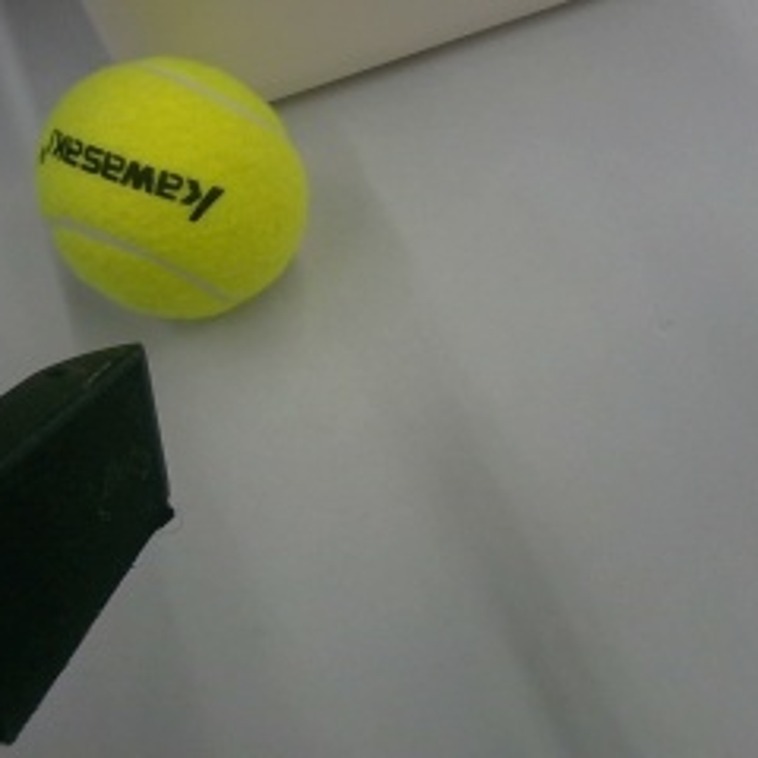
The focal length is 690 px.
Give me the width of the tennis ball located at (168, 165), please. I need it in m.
Close to 0.063m.
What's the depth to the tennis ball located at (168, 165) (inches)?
It's roughly 6.1in from the lens.
